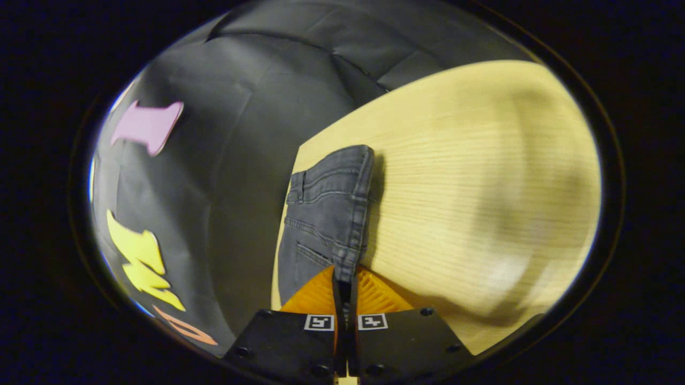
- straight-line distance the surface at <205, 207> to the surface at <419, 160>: 47cm.
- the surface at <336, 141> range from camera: 25cm.
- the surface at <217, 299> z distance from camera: 32cm.
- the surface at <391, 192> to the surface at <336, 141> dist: 16cm.
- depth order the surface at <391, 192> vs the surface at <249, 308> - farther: The surface at <249, 308>.
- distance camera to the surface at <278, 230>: 46cm.
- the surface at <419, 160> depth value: 11cm.
